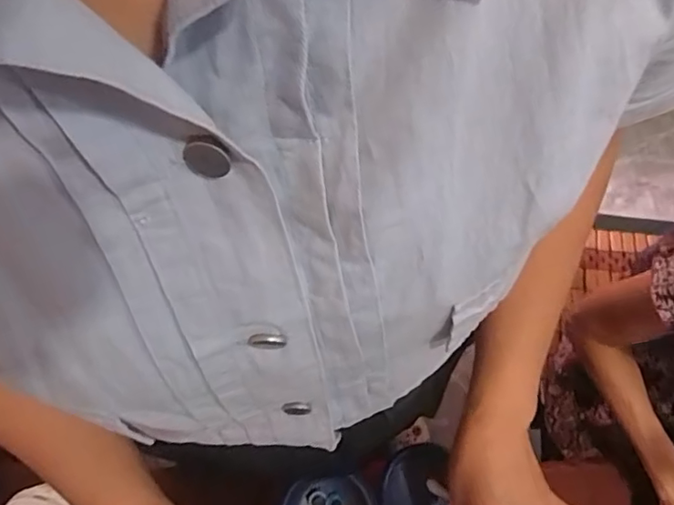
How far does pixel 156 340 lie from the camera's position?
0.702ft

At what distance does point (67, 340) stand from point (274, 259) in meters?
0.084

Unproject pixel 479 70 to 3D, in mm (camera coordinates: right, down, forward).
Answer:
(46, -58, 179)

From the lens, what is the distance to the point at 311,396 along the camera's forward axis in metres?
0.273

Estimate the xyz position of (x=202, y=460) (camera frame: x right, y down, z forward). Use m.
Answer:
(-0.126, 0.198, 0.521)

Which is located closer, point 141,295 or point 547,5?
point 547,5

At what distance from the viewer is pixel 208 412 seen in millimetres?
259

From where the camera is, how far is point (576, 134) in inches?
7.94

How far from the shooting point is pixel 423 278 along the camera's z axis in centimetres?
22.2

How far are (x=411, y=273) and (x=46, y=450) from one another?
0.295 m

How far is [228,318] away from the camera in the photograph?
0.214m

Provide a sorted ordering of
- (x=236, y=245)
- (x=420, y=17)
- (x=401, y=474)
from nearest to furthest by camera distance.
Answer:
(x=420, y=17), (x=236, y=245), (x=401, y=474)

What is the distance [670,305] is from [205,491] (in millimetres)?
481

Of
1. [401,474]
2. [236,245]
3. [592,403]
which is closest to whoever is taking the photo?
[236,245]

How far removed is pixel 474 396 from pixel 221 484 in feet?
0.857

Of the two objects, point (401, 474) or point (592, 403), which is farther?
point (592, 403)

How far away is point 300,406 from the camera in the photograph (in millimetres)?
282

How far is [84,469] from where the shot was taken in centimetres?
36.4

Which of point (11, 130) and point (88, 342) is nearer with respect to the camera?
point (11, 130)

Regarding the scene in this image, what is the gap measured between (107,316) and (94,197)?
0.048 metres

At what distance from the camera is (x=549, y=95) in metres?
0.187

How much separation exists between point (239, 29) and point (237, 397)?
0.535 ft

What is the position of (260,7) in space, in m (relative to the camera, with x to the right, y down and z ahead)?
(-0.019, -0.062, 0.146)
